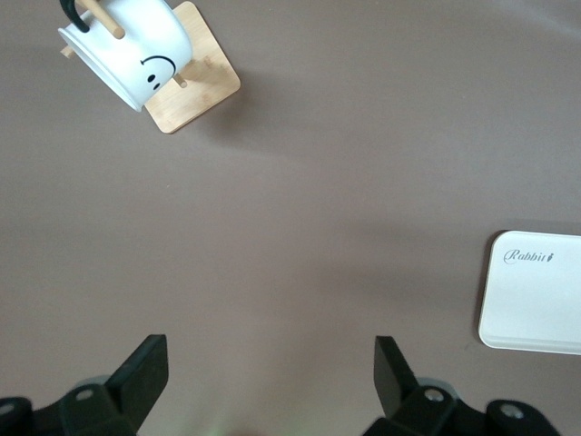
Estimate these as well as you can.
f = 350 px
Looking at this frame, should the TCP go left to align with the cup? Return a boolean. true
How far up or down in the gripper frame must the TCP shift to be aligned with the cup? 19.4 centimetres up
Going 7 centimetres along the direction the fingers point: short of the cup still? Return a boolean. true
